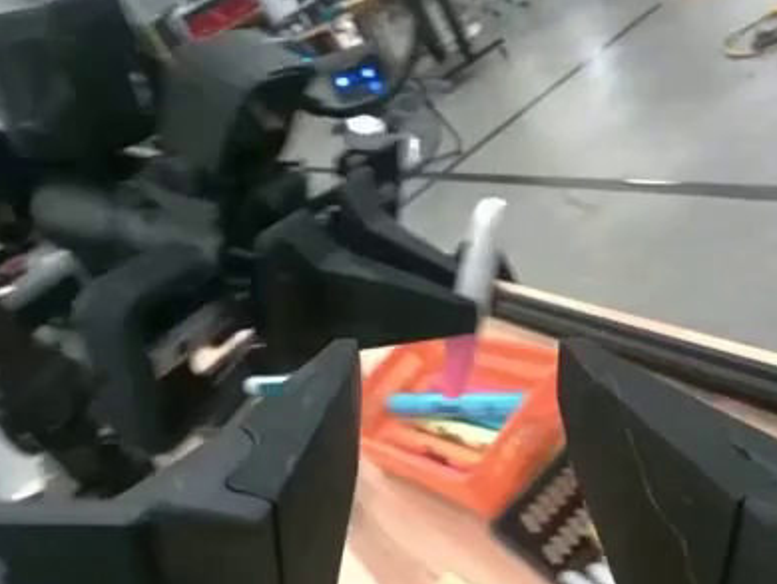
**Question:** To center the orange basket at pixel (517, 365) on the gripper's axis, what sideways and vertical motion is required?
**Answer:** You'd move 73 millimetres right and 180 millimetres down.

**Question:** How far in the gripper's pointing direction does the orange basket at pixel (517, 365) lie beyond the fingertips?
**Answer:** 299 millimetres along the approach axis.

